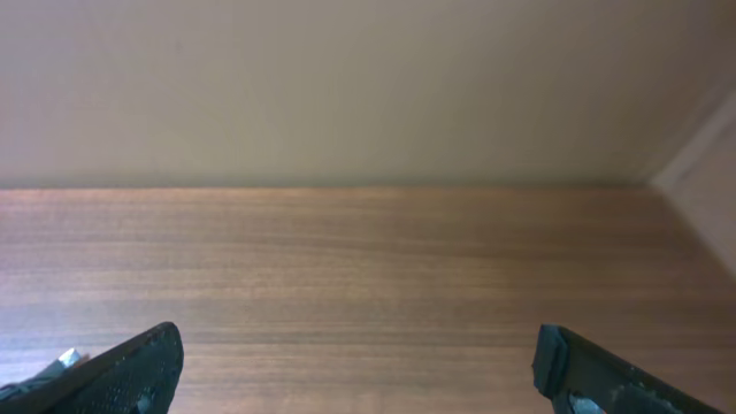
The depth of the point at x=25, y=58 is 40 cm.
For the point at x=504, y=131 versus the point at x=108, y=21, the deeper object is the point at x=504, y=131.
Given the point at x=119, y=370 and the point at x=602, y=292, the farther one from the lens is the point at x=602, y=292.
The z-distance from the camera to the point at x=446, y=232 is 51 cm.
